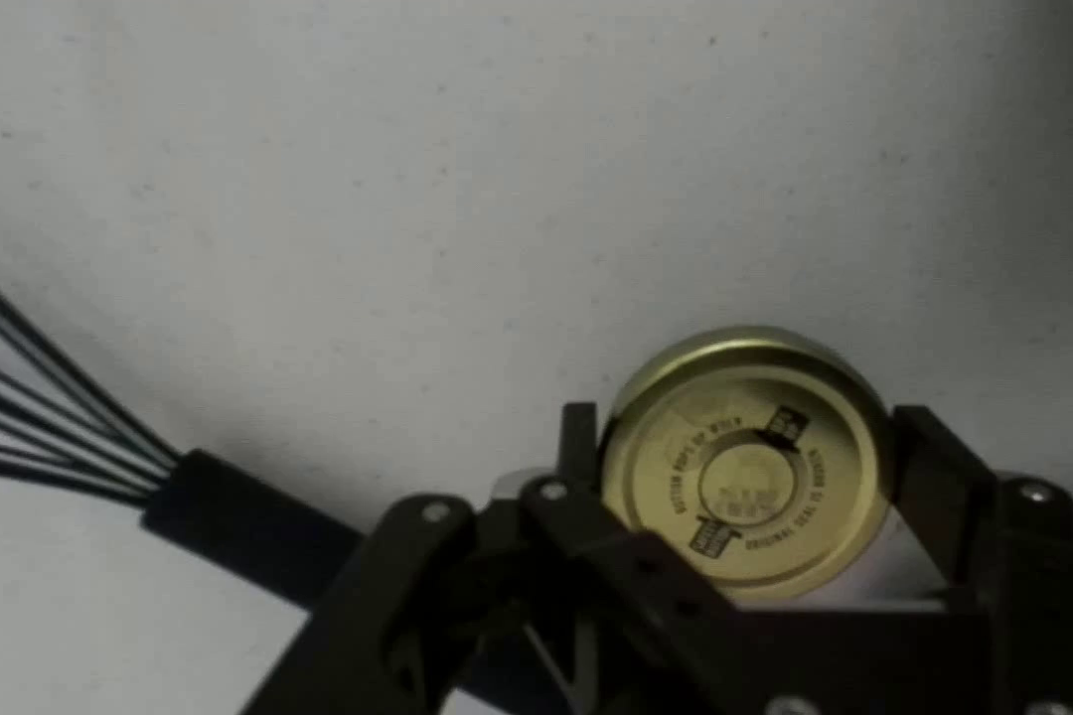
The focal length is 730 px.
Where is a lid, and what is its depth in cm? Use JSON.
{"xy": [749, 481], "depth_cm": 17.0}
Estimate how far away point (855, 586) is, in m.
0.20
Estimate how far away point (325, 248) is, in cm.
16.9
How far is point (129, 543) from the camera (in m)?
0.20
